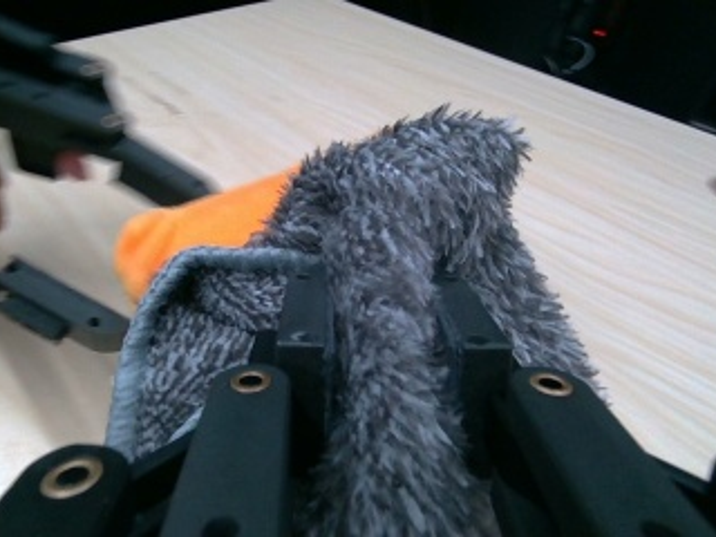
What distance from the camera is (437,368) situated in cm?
7.8

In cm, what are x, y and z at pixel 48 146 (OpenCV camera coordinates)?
(-11.5, -4.5, 17.1)

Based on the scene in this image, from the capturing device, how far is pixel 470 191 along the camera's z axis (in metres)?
0.09

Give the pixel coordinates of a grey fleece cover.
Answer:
(410, 224)

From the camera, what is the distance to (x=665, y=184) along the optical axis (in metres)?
0.37

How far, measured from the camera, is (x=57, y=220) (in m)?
0.28

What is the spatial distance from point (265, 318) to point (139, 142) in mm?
110

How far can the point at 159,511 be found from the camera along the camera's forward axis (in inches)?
2.40

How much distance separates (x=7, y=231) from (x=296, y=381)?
27.5cm

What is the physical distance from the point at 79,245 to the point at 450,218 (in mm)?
243

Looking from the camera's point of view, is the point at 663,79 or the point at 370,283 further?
the point at 663,79

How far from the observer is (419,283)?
0.276 ft

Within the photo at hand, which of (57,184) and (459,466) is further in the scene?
(57,184)

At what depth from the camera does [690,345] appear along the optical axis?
0.25m

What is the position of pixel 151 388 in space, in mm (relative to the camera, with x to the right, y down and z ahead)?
(-41, 24, 93)

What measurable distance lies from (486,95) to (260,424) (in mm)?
456

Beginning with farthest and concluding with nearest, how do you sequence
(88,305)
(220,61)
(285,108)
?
(220,61)
(285,108)
(88,305)

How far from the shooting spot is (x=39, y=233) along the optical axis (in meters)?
0.27
